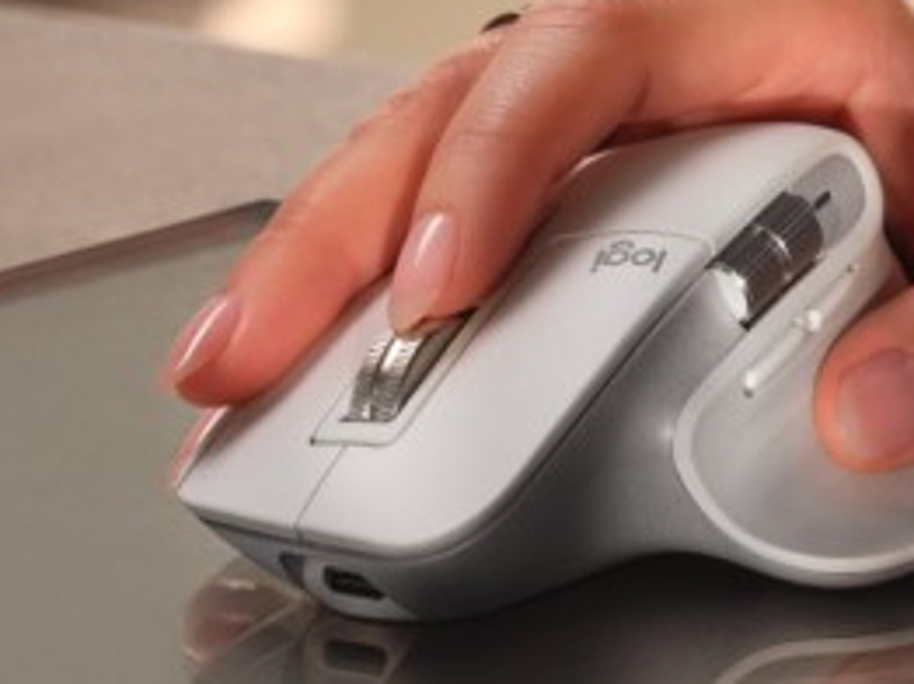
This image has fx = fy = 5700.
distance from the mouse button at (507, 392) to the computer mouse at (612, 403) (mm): 13
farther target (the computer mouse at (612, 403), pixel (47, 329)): pixel (47, 329)
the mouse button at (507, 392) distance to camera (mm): 658
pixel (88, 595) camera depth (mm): 665
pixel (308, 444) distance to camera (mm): 660
